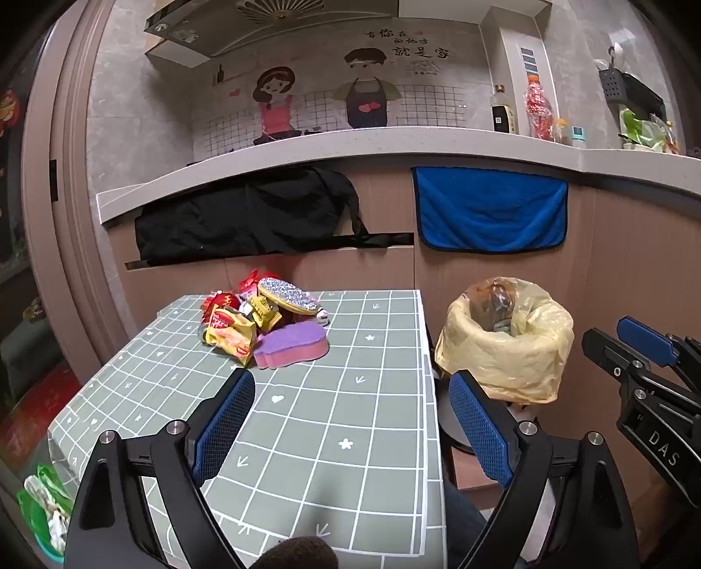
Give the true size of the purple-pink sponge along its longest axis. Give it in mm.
107
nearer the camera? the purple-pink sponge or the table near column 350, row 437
table
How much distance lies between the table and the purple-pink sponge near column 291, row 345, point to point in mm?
160
